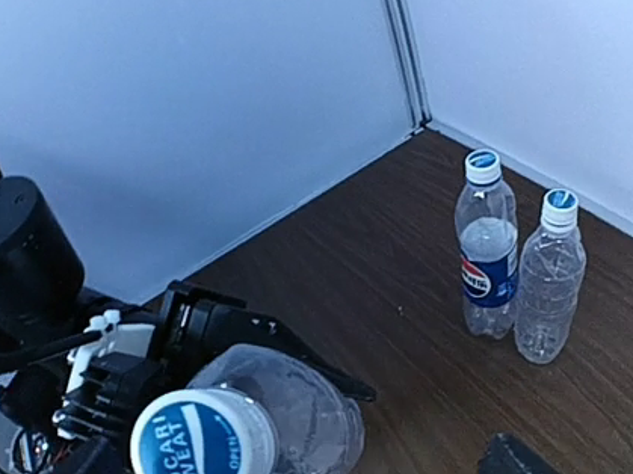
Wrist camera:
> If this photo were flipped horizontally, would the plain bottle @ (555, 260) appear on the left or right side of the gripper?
left
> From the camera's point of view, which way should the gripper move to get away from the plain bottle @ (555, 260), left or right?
left
